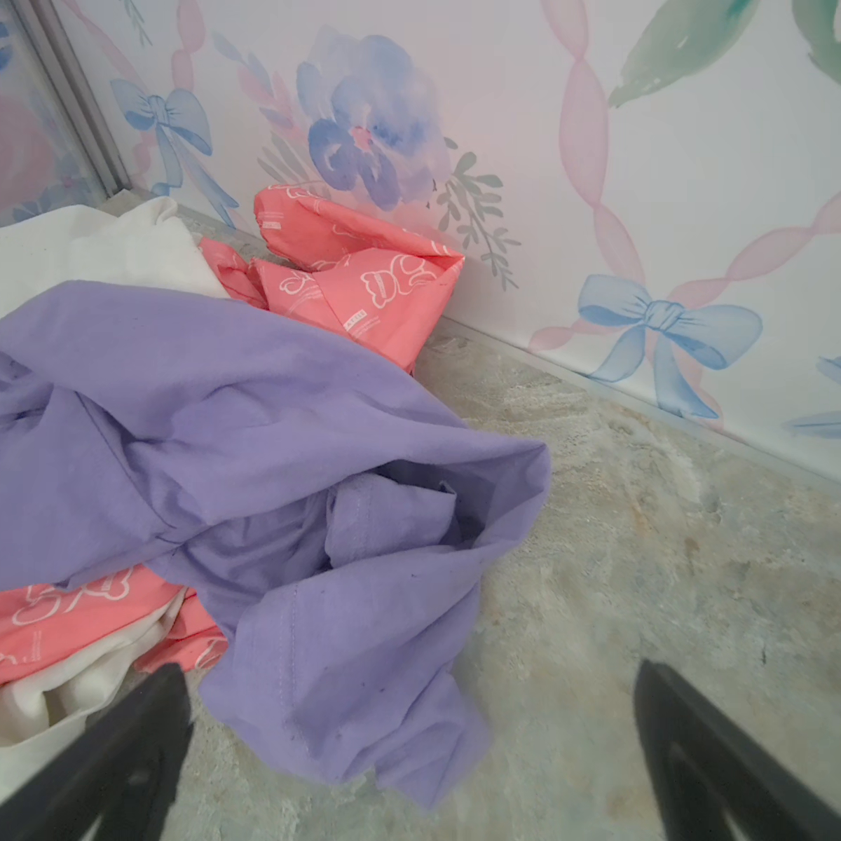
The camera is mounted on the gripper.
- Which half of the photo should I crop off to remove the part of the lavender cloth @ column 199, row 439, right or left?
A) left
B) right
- A)
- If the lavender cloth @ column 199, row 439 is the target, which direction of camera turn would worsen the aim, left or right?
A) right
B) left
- A)
